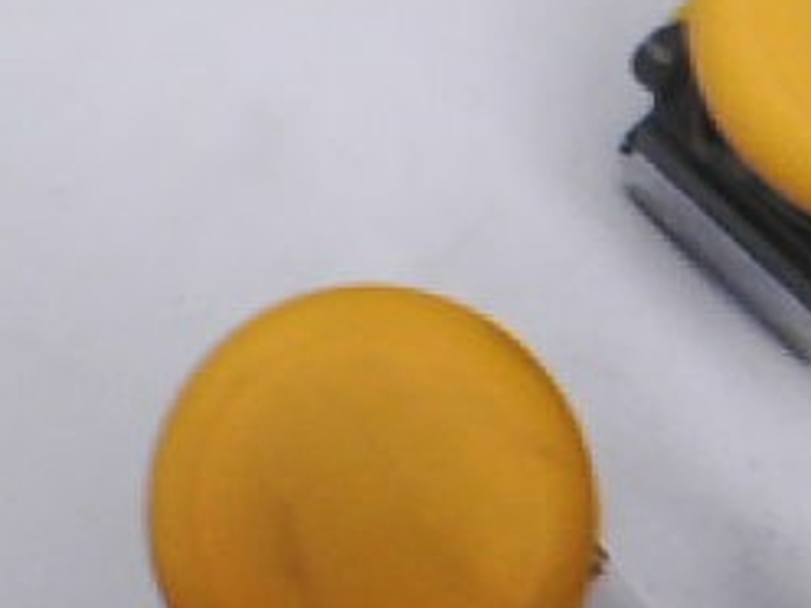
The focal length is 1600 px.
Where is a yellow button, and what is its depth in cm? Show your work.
Location: (371, 482)
Edge pixels: (152, 516), (596, 516)
Apparent size = 596 - 152 = 444 px
Physical size: about 3.7 cm
Depth = focal length * physical size / apparent size = 1600 * 3.7 / 444 = 13.3 cm
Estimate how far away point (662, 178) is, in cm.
18.4
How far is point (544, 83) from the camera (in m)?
0.211
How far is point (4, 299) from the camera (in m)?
0.213
